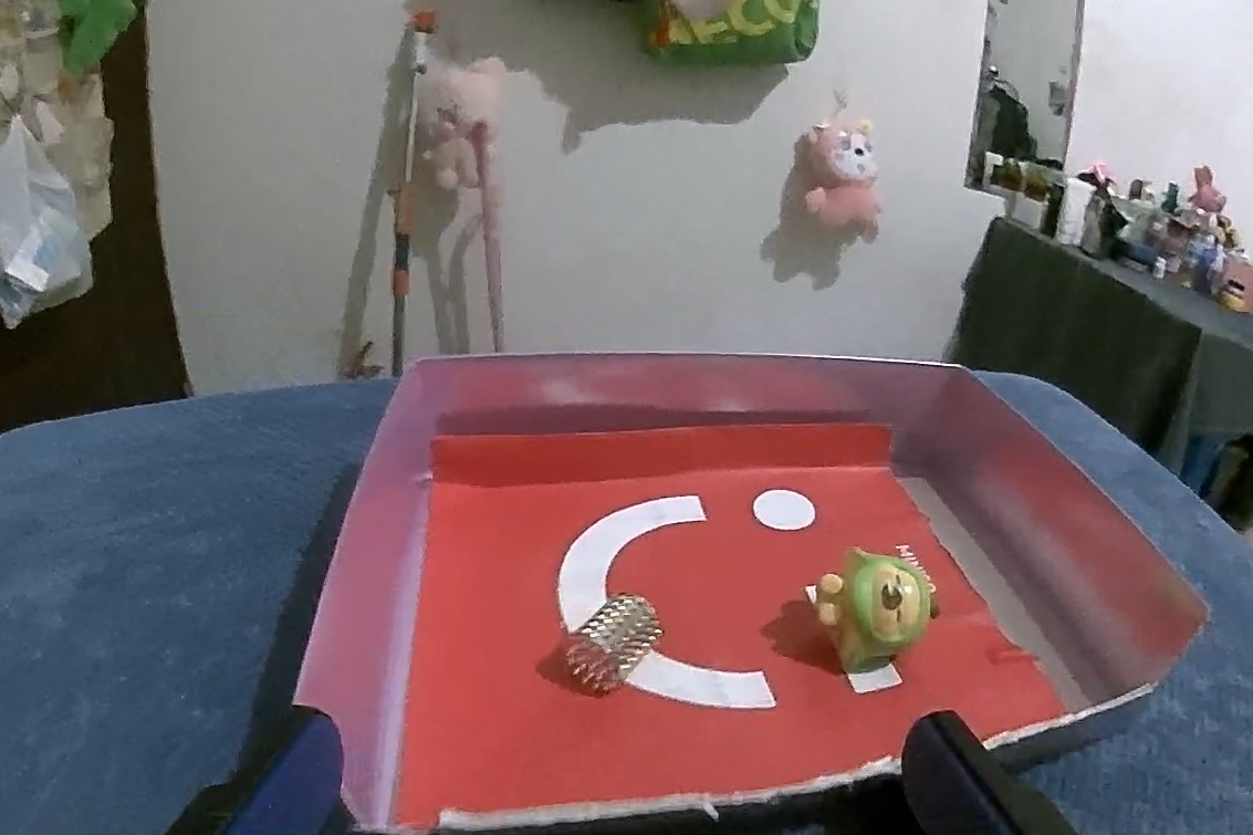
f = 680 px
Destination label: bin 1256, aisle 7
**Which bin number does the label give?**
Bin 1256

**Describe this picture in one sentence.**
A shallow pink box lined with red paper sits on a blue surface, holding a small green and yellow figurine and a spiky metallic cylinder, with plush toys hanging on the wall behind.

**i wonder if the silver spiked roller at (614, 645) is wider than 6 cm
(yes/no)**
No.

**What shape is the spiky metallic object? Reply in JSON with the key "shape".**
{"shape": "cylinder"}

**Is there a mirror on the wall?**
Yes, there is a mirror on the wall at the right.

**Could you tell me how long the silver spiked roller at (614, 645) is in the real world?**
4.0 cm.

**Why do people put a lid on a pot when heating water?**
A lid keeps the heat in, so the water boils sooner.

